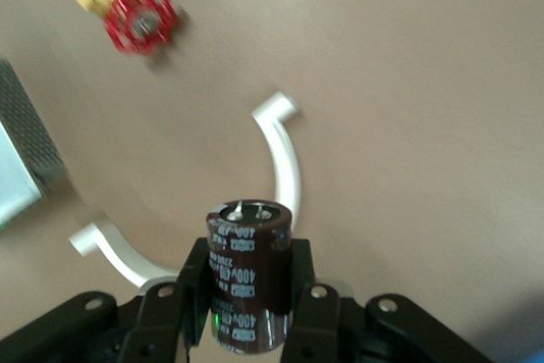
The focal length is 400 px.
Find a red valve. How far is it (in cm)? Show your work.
Location: (143, 18)
Opposite edges: (109, 9), (170, 29)
Apparent size = sqrt((170 - 109)^2 + (29 - 9)^2) = 64 px
Physical size ≈ 4.5 cm
Depth = focal length * physical size / apparent size = 400 * 4.5 / 64 = 28.1 cm
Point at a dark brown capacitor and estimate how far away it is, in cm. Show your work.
Location: (249, 239)
Opposite edges: (214, 276), (289, 276)
Apparent size = 289 - 214 = 75 px
Physical size ≈ 2.6 cm
Depth = focal length * physical size / apparent size = 400 * 2.6 / 75 = 13.9 cm
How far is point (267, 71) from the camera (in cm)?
28.4
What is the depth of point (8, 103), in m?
0.306
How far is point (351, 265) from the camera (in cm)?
27.8
